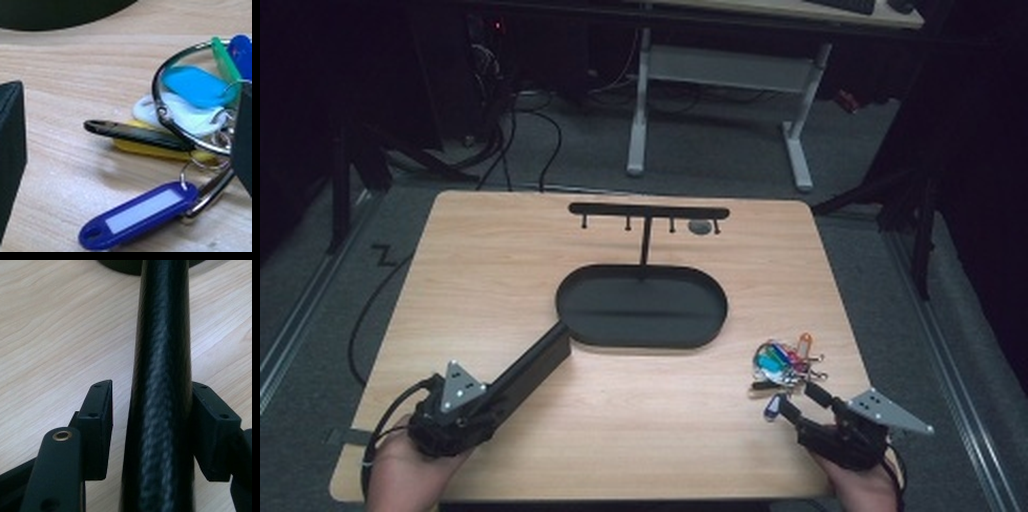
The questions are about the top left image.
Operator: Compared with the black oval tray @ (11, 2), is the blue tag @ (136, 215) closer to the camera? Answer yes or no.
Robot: yes
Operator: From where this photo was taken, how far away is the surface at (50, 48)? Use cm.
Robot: 24.3 cm
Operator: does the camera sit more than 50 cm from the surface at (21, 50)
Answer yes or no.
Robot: no
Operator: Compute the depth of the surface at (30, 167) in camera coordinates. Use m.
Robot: 0.183 m
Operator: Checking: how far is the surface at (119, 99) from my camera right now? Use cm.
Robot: 20.6 cm
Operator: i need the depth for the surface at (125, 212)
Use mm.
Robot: 153 mm
